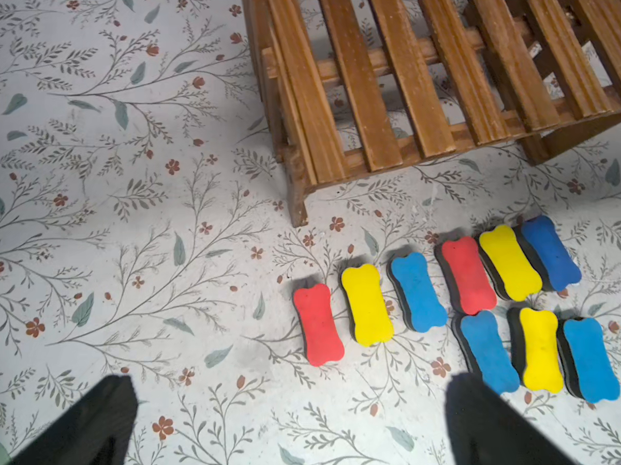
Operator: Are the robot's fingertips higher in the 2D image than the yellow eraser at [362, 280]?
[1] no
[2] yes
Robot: [1] no
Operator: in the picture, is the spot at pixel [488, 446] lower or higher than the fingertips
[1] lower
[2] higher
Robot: [1] lower
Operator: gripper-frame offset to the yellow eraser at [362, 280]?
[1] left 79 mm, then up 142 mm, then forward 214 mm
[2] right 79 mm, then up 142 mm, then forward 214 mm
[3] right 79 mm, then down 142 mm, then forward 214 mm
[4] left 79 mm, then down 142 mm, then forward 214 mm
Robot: [3] right 79 mm, then down 142 mm, then forward 214 mm
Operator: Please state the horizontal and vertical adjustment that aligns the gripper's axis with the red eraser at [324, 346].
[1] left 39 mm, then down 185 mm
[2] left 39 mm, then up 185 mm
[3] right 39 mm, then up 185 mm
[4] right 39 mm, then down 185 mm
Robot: [4] right 39 mm, then down 185 mm
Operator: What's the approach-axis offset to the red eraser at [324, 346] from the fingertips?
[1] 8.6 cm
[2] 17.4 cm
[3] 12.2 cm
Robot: [2] 17.4 cm
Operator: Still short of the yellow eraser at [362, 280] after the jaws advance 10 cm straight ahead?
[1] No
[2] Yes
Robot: [2] Yes
